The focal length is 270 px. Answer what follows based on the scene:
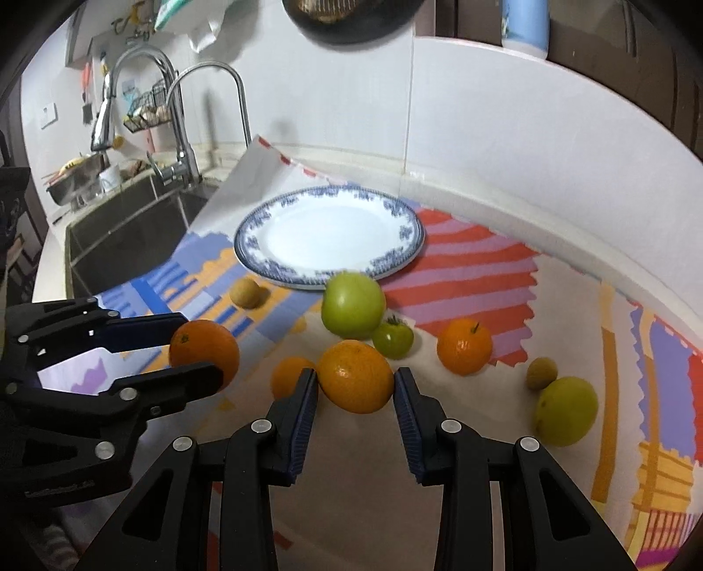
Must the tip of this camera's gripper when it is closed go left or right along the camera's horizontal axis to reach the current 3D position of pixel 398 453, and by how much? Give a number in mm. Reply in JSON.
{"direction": "right", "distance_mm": 26}

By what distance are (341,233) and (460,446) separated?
0.276 meters

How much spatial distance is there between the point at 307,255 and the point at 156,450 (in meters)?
0.231

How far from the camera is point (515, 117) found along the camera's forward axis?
0.697ft

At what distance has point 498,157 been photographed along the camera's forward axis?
0.851ft

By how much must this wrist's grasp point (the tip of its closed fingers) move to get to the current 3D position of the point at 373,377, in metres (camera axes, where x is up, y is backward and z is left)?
(0.007, 0.024, -0.006)

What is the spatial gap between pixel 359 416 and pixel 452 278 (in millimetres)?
165

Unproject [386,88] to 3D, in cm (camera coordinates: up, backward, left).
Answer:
(28.0, -27.2, -4.0)

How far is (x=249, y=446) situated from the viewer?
0.064 metres

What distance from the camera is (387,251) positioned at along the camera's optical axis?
0.897 ft

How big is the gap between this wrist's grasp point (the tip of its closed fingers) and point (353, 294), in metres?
0.068

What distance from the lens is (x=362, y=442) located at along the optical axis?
154mm

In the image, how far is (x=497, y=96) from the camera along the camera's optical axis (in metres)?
0.207

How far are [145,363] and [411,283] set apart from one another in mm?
258

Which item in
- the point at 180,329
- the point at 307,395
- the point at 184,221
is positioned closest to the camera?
the point at 307,395

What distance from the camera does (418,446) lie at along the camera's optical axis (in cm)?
7.1

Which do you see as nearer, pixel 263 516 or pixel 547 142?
pixel 263 516

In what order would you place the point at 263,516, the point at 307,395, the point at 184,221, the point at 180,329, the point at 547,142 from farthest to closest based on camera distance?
the point at 184,221 > the point at 547,142 > the point at 180,329 > the point at 307,395 > the point at 263,516

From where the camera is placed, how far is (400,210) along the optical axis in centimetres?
33.1

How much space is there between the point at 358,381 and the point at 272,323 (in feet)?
0.442

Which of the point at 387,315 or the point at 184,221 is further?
the point at 184,221

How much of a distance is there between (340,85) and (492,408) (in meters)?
0.428

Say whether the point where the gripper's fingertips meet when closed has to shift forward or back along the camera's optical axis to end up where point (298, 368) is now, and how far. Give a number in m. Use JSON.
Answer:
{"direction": "forward", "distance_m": 0.031}

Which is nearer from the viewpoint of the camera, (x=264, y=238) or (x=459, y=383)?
(x=459, y=383)

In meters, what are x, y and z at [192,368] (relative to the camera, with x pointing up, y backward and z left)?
(-0.028, -0.097, 0.069)

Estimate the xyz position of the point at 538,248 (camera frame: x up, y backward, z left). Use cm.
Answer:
(6.8, -28.2, -23.1)

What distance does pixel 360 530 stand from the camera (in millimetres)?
113
